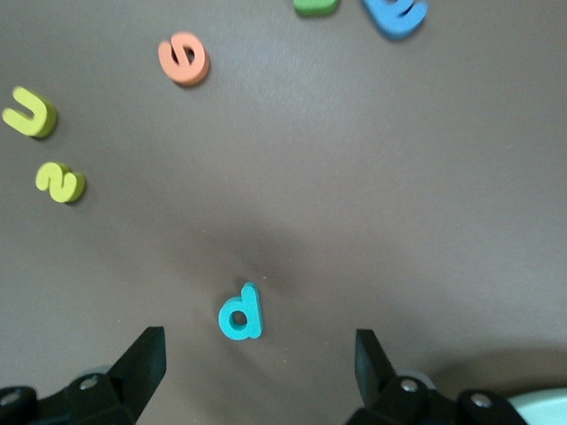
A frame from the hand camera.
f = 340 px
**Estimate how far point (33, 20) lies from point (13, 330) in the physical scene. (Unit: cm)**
19.3

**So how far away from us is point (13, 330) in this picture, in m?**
0.222

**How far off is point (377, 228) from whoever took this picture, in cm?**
19.5

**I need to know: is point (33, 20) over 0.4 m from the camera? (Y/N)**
N.

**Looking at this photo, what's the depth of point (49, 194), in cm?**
21.0

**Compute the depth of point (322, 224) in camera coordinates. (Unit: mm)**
197

